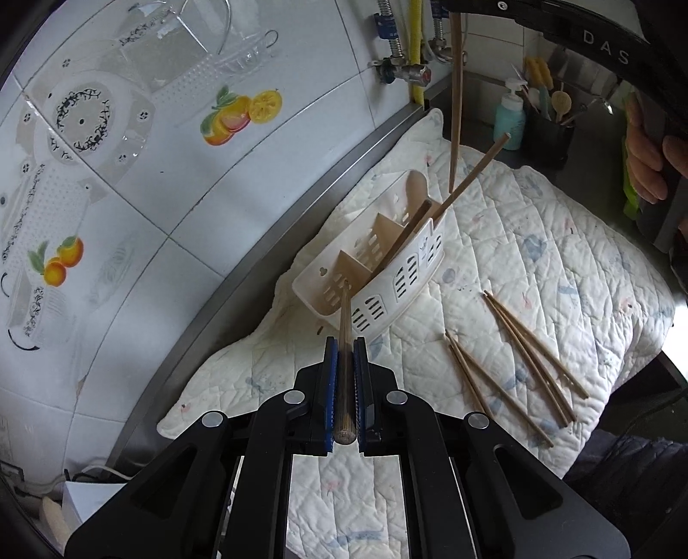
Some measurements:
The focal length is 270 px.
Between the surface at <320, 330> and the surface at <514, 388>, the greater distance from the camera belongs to the surface at <320, 330>.
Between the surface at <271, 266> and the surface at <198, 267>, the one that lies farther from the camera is the surface at <271, 266>.
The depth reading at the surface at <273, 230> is 349 millimetres.
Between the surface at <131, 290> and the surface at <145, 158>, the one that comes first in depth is the surface at <145, 158>.
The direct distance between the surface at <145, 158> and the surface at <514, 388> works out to 495 millimetres.
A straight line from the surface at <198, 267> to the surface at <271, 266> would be 103 millimetres long.
